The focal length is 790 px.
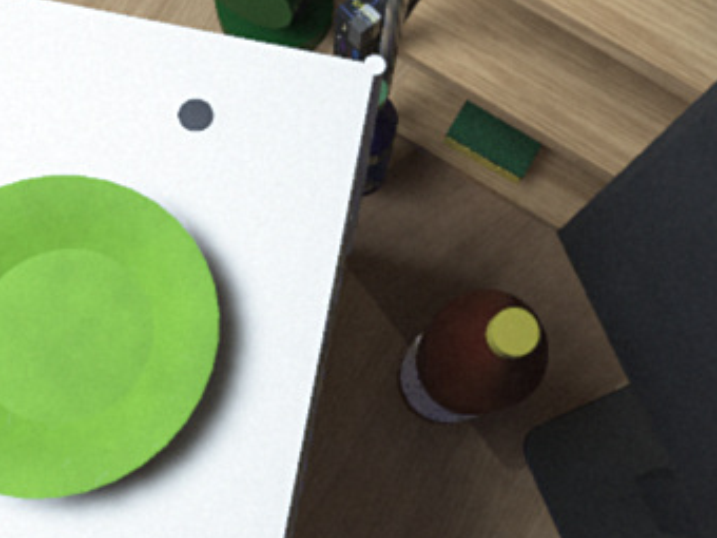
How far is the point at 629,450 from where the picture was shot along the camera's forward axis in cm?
77.8

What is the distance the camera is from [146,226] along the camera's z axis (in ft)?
1.28

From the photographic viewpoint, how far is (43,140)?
16.37 inches

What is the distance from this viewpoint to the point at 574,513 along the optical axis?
0.76 metres

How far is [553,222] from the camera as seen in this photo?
82.3cm

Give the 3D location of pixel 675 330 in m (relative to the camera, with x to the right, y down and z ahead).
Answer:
(0.227, 0.043, 0.559)

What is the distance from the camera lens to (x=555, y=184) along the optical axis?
83.3 cm

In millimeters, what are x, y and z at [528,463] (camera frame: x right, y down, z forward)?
(167, 190, 772)

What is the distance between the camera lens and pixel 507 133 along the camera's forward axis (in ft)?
2.67

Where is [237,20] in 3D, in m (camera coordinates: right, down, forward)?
(-0.127, -0.263, 0.838)

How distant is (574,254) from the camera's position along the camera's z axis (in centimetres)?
67.8

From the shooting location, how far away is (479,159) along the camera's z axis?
2.695 ft
